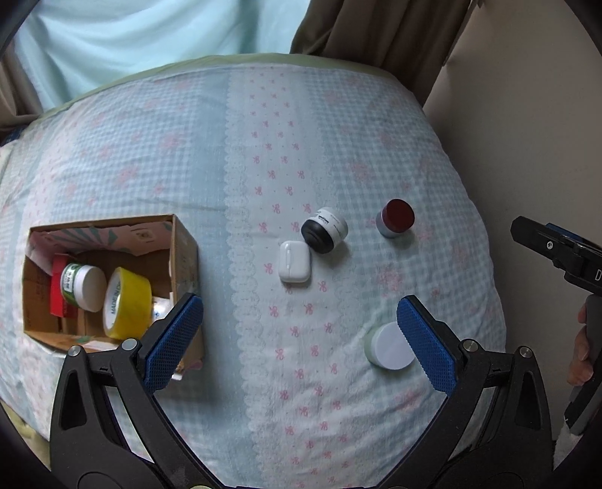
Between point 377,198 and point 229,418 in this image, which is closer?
point 229,418

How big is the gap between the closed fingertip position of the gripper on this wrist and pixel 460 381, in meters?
0.10

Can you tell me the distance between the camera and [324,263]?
0.33 metres

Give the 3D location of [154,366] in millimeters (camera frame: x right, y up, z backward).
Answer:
(-54, -50, -61)

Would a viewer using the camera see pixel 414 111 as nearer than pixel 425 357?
No

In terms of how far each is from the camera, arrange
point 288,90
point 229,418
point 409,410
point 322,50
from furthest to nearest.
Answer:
1. point 322,50
2. point 288,90
3. point 409,410
4. point 229,418

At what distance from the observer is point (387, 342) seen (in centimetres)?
26.5

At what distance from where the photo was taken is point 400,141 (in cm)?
45.0

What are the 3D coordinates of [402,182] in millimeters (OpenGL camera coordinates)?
(193, 92, -405)

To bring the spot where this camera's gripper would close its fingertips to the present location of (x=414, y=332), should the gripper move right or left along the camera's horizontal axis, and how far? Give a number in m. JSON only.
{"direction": "right", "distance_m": 0.053}

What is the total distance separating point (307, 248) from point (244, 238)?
0.09 m

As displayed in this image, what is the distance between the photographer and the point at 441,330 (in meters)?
0.08

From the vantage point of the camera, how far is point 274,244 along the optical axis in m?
0.34

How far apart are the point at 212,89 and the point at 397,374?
660 mm

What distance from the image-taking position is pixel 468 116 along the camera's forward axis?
0.51 m

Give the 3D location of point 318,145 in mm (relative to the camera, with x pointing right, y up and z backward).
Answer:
(33, 158, -408)

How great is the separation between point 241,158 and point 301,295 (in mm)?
245

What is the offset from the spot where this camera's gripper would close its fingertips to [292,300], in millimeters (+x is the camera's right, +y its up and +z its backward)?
(-12, -62, -180)

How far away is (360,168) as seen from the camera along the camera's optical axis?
1.320 ft

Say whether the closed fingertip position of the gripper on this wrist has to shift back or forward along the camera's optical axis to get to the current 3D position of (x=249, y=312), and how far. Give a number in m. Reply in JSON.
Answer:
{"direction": "forward", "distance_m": 0.166}

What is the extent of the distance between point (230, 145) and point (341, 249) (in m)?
0.26

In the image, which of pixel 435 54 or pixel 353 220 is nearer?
pixel 353 220

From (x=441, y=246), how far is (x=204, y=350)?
16.58 inches

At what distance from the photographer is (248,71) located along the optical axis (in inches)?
18.35

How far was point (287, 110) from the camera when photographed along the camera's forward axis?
0.43 metres

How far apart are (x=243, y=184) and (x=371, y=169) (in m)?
0.23

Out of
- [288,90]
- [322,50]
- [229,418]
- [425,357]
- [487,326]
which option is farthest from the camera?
[322,50]
